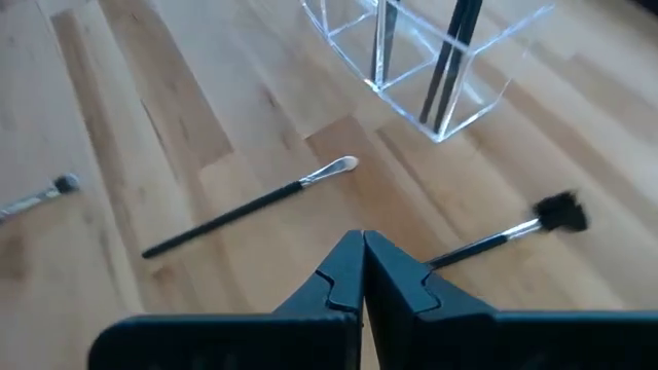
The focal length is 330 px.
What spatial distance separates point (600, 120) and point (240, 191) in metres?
0.241

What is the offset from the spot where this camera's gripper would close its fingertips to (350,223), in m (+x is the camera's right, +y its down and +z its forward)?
(-0.002, 0.004, 0.093)

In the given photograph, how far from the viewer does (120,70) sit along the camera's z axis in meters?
0.271

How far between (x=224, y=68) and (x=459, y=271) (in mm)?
224

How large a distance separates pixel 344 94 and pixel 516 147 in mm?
121

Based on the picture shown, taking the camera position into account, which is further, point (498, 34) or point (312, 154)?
point (498, 34)

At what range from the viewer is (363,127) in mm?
230

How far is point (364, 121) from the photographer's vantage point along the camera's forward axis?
232mm

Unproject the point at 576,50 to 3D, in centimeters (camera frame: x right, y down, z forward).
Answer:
(17.7, -10.0, 24.4)

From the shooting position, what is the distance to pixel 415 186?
0.209 m

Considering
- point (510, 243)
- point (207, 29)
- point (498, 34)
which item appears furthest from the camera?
point (207, 29)

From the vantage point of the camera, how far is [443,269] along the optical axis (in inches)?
7.36

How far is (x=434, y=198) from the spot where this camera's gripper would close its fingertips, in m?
0.109

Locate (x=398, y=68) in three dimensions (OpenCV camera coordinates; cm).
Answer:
(4.7, -8.8, 24.9)

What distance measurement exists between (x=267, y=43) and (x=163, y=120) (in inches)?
4.00

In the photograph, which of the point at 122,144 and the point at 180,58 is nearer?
the point at 122,144

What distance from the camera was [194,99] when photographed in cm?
25.2

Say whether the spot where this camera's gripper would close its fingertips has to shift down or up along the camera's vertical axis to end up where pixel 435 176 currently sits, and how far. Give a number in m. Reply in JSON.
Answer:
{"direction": "up", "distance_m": 0.025}

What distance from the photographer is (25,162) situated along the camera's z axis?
9.40 inches

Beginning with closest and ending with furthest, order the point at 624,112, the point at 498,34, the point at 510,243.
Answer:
1. the point at 510,243
2. the point at 624,112
3. the point at 498,34

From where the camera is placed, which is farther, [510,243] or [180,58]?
[180,58]

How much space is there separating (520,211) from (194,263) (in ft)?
0.644

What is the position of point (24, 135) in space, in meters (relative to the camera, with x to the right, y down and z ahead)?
(-0.235, -0.039, 0.250)

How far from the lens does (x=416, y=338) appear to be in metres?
0.059

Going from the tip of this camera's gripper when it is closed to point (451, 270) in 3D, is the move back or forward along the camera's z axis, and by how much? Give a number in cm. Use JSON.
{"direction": "forward", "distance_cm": 7.7}

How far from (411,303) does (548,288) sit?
0.517 feet

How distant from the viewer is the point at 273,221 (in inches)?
8.13
